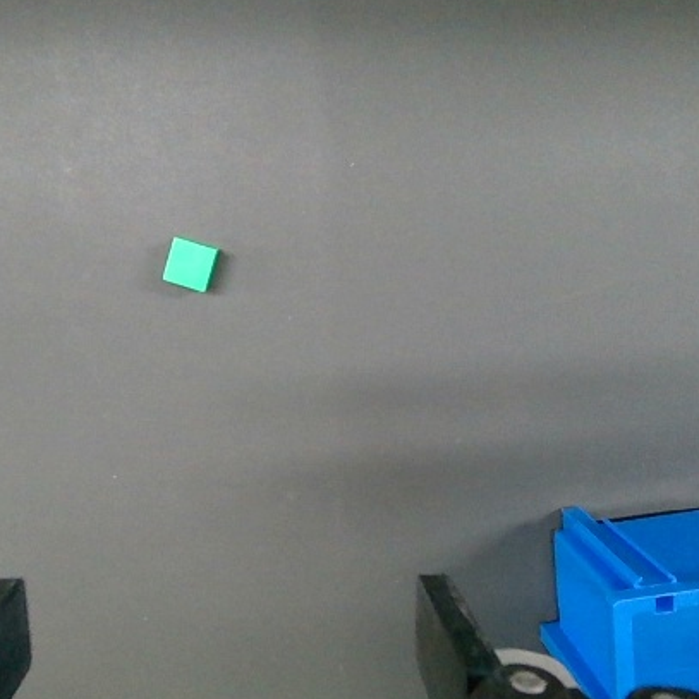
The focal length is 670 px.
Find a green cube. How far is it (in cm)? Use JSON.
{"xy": [191, 265], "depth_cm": 52.9}
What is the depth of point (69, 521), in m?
0.611
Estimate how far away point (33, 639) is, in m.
0.637
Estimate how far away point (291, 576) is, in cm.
62.2
